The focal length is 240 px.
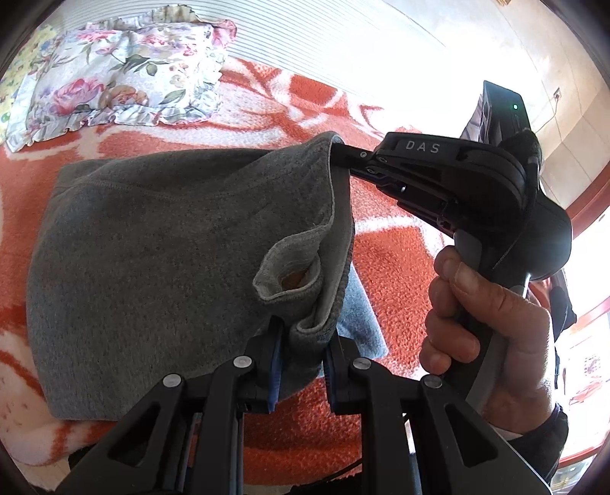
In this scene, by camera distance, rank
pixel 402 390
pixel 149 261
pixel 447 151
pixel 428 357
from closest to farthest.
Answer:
pixel 402 390
pixel 447 151
pixel 428 357
pixel 149 261

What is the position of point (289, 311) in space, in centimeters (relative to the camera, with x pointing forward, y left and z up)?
(10.7, 0.6, -2.5)

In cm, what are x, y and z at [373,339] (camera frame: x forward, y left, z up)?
(17.6, -5.8, -6.7)

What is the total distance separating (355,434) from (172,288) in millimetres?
194

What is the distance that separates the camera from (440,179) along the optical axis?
10.1cm

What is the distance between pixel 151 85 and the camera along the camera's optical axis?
23.8cm

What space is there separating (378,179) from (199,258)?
13.1 cm

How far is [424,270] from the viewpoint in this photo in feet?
1.032

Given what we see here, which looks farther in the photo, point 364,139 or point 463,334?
point 364,139

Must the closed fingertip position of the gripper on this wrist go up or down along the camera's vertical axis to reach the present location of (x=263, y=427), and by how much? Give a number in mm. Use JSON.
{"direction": "down", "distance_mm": 101}

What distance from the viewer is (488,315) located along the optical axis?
8.8cm

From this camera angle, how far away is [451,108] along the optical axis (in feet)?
1.837

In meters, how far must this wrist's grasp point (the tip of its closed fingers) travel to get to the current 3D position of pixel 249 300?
0.034

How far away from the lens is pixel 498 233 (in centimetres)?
9.3

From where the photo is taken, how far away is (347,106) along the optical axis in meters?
0.509

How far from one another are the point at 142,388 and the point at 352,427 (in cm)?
17.3

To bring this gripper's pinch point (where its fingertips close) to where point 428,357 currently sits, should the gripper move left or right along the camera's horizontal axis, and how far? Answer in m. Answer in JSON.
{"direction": "right", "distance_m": 0.072}

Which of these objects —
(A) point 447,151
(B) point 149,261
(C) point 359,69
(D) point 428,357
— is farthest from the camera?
(C) point 359,69

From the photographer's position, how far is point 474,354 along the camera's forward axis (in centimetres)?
9.1

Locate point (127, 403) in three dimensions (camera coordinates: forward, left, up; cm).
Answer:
(9.2, 10.8, -9.0)

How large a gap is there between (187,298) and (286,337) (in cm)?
7.1

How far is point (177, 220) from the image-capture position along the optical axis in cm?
15.4

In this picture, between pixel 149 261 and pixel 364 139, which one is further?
pixel 364 139

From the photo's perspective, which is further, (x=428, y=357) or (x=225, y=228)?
(x=225, y=228)

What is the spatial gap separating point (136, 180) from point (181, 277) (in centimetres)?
9.5

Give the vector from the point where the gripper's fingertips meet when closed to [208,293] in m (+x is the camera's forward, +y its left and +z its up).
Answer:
(0.007, 0.058, 0.012)

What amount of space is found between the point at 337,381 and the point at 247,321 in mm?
76
